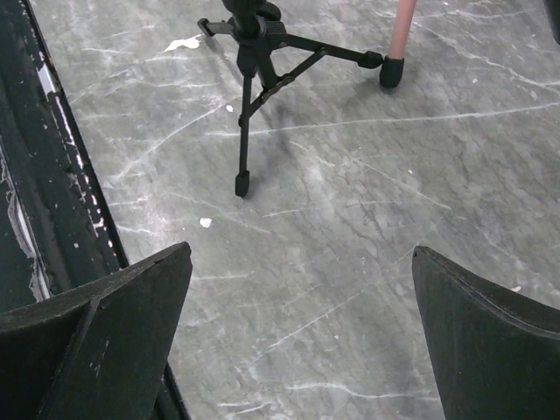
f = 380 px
Would the surface at <379, 368> be more than 100 millimetres from the camera in this shot? (Y/N) Y.
Would the surface at <421, 101> be more than 440 millimetres from the camera in this shot? (Y/N) N.
Would the surface at <97, 56> be more than 700 millimetres from the camera in this shot? (Y/N) N.
Would the surface at <336, 164> be more than 500 millimetres from the camera in this shot? (Y/N) N.
Would the surface at <534, 262> be more than 180 millimetres from the camera in this shot? (Y/N) Y.
